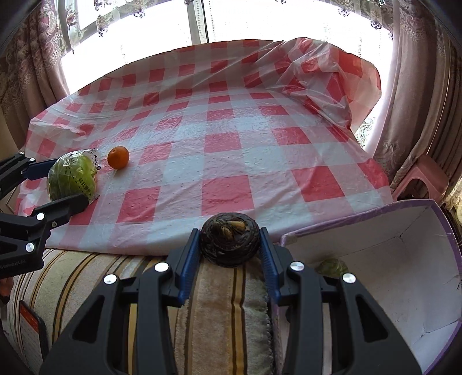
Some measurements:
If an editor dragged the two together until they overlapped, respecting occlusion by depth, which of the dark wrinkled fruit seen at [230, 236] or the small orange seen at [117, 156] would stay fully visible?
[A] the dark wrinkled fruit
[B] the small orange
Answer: A
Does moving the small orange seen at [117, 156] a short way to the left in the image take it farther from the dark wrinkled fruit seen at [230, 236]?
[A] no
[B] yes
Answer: B
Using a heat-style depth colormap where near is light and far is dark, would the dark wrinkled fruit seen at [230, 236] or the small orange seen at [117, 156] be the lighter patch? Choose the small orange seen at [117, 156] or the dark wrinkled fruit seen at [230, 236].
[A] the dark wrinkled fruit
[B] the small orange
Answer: A
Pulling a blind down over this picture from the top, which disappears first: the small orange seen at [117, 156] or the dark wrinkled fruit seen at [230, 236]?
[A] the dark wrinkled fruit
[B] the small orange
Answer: B
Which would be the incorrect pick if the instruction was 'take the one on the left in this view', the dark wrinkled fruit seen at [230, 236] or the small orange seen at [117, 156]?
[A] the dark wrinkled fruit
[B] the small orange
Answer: A
